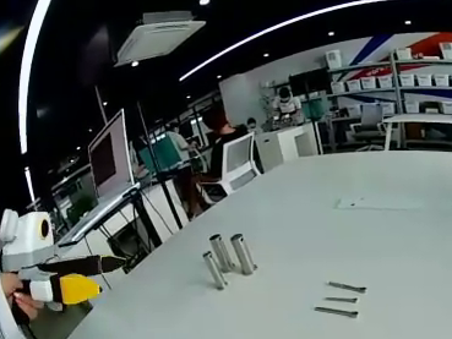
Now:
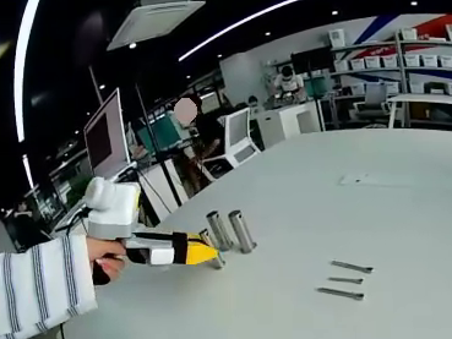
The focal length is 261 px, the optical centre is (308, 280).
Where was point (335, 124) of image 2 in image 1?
[332, 146]
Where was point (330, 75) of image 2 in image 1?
[327, 96]
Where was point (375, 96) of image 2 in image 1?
[371, 117]
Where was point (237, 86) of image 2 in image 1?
[235, 107]
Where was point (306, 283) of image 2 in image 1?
[304, 302]
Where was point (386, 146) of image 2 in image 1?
[382, 168]
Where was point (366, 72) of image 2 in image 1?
[363, 93]
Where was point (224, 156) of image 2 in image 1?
[220, 181]
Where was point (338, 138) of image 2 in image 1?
[335, 162]
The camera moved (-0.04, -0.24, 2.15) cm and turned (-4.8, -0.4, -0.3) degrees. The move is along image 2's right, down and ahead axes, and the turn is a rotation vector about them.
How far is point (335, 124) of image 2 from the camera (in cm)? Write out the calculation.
In image 1: (332, 146)
Lens distortion: too large to triangulate
Depth ~ 433.2 cm
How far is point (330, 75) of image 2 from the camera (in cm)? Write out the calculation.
In image 1: (327, 96)
Lens distortion: too large to triangulate
Depth ~ 397.4 cm
